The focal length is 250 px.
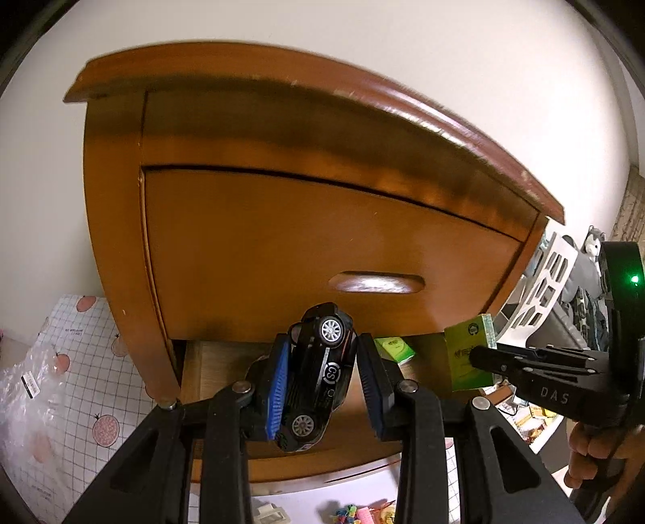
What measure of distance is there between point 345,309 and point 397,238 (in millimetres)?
77

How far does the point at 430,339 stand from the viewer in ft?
1.187

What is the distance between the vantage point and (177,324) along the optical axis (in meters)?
0.179

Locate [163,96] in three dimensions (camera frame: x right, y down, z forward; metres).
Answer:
(-0.082, -0.094, 0.083)

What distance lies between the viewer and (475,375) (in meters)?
0.171

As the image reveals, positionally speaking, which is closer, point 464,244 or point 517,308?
point 464,244

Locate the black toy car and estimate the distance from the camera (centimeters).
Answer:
[318, 375], 9.9 centimeters

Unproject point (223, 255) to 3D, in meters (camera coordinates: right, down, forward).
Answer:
(-0.064, -0.014, 0.155)

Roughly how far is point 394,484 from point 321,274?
0.425 meters

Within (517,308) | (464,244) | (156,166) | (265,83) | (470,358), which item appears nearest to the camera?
(265,83)

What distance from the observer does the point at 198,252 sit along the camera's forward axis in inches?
5.86

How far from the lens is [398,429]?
6.5cm

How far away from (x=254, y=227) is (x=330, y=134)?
7.3 centimetres

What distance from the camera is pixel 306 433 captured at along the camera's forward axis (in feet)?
0.310

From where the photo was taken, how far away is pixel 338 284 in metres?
0.196

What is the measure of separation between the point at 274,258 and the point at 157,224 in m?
0.084

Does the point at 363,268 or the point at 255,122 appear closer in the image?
the point at 255,122

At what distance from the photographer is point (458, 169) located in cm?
15.2
